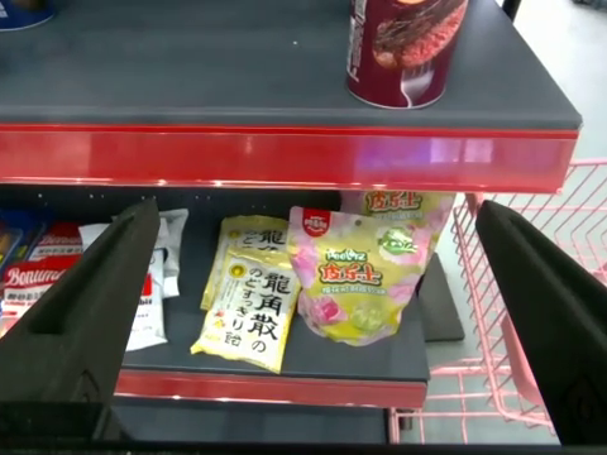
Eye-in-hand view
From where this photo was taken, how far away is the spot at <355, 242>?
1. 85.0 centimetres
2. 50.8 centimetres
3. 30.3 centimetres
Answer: 2
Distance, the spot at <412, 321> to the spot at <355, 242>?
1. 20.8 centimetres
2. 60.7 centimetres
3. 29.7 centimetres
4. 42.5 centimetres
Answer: 1
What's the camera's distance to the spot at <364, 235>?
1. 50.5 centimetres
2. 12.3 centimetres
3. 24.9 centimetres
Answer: 1
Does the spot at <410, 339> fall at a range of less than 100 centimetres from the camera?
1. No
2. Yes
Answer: 2
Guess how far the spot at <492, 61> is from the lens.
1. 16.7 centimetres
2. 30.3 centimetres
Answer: 2
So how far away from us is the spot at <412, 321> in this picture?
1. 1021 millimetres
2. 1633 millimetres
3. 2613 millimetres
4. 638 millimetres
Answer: 4
